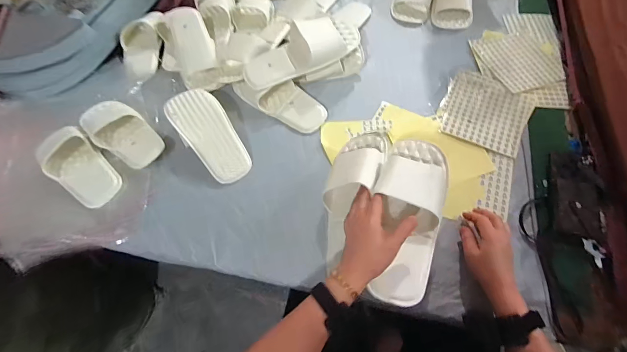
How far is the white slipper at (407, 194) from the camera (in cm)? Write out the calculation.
Edge pixels: (421, 140), (387, 303)
Real span across the view ≈ 26.7 cm
Apparent span = √((421 - 387)² + (303 - 140)²) = 167 px
Focal length ≈ 320 px
Distance = focal length × real span / apparent span = 320 × 26.7 / 167 = 51.2 cm
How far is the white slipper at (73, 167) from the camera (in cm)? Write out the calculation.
Edge pixels: (46, 137), (110, 201)
Real span across the view ≈ 18.2 cm
Apparent span = √((110 - 46)² + (201 - 137)²) = 91 px
Distance = focal length × real span / apparent span = 320 × 18.2 / 91 = 64.0 cm
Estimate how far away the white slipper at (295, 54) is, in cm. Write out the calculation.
Edge pixels: (243, 72), (358, 31)
Real span across the view ≈ 26.7 cm
Apparent span = √((358 - 243)² + (72 - 31)²) = 122 px
Distance = focal length × real span / apparent span = 320 × 26.7 / 122 = 70.0 cm
